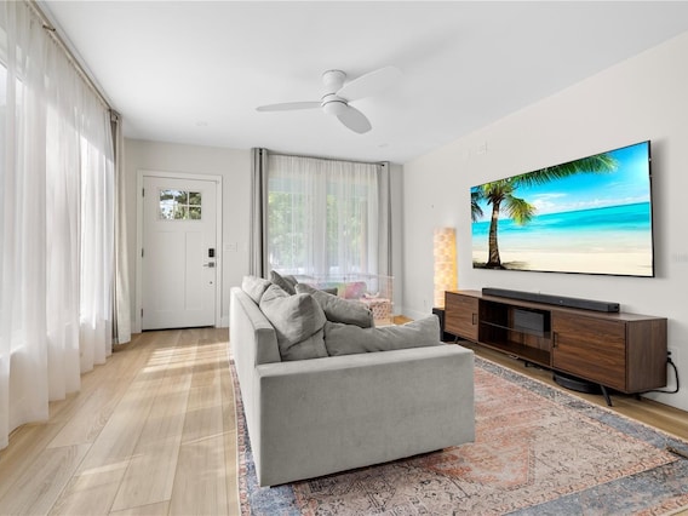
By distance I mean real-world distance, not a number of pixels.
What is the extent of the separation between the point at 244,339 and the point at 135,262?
336 centimetres

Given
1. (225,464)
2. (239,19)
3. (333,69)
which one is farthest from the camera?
(333,69)

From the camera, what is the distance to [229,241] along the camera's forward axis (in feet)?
16.2

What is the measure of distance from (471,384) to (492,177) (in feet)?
9.68

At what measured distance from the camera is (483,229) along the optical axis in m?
4.08

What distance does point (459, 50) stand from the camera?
2.62 meters

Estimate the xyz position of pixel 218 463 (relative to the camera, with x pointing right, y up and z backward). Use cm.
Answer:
(-63, -103, -170)

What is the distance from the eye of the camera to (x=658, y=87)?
2.60m

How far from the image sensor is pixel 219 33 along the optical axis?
92.4 inches

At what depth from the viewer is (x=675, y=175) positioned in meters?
2.51

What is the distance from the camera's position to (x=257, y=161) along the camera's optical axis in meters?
4.91

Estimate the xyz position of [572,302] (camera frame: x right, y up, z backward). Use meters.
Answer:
(1.84, -0.36, -2.89)

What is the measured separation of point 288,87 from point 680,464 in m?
3.62

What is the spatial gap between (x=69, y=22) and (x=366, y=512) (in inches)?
131

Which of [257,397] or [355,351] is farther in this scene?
[355,351]

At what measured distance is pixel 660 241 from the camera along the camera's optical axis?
2575 mm

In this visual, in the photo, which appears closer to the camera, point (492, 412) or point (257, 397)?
point (257, 397)

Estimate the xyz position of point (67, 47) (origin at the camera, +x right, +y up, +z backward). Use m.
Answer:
(-2.07, 1.56, -2.46)

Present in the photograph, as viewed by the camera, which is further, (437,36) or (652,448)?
(437,36)

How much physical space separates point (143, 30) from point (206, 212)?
9.09ft

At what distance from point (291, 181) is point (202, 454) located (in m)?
4.06

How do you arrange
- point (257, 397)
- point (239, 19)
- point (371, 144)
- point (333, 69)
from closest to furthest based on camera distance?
1. point (257, 397)
2. point (239, 19)
3. point (333, 69)
4. point (371, 144)

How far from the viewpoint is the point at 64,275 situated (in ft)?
7.95
